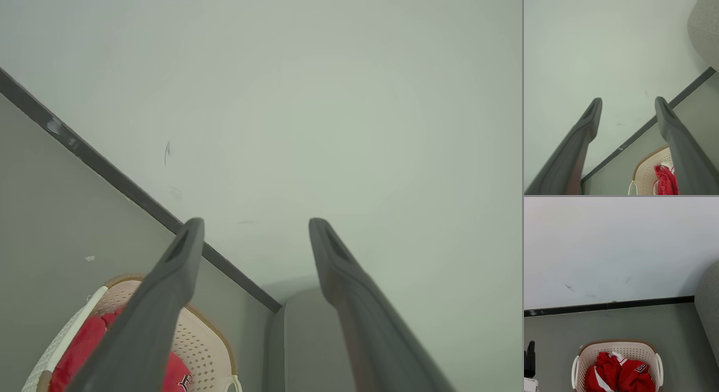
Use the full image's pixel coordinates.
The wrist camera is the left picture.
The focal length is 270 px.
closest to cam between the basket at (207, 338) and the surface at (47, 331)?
the surface at (47, 331)
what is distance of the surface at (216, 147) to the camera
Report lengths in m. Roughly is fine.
0.56 m
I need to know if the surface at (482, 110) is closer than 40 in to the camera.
yes
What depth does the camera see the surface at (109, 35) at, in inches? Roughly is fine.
17 in
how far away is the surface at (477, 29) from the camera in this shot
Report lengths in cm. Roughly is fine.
39 cm
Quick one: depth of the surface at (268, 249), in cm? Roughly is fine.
74 cm
